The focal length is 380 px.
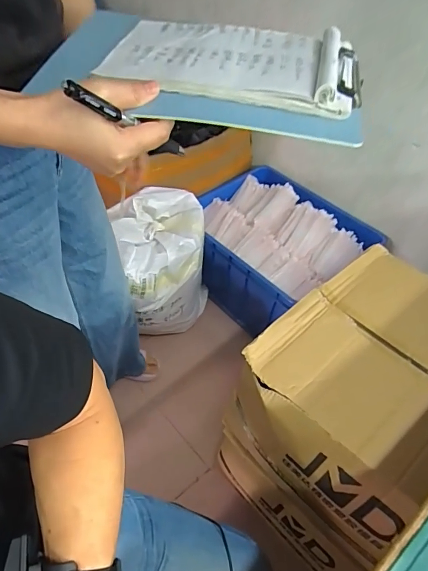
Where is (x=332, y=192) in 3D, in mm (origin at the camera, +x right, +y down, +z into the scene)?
(407, -309, 1512)

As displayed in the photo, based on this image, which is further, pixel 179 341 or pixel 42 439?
pixel 179 341

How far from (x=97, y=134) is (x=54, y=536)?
0.342 metres

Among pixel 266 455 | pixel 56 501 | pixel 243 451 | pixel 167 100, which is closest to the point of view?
pixel 56 501

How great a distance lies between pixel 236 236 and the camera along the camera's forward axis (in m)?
1.469

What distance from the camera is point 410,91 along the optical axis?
119.0cm

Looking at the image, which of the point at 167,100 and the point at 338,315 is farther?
the point at 338,315

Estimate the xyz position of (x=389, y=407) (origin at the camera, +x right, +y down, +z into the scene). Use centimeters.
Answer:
(27.2, 20.2, 61.9)

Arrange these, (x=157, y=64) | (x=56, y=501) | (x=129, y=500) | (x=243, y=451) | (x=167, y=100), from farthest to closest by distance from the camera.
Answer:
(x=243, y=451) > (x=129, y=500) > (x=157, y=64) > (x=167, y=100) > (x=56, y=501)

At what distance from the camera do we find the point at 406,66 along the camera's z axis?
1.164 meters

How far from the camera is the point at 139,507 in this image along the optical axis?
502mm

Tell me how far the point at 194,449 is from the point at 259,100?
1.023m

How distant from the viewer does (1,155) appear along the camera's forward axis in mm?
462

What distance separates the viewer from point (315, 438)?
23.05 inches

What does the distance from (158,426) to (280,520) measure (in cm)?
47.1

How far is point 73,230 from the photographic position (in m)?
0.712

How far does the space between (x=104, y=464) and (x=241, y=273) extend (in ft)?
3.463

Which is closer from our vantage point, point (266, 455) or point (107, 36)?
point (107, 36)

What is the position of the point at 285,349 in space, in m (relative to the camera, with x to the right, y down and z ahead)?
(0.118, 0.120, 0.671)

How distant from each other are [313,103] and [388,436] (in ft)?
1.556

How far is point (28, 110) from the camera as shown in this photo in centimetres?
32.2

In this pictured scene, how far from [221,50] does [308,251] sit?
3.569 feet

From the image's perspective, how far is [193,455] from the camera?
1.121 meters
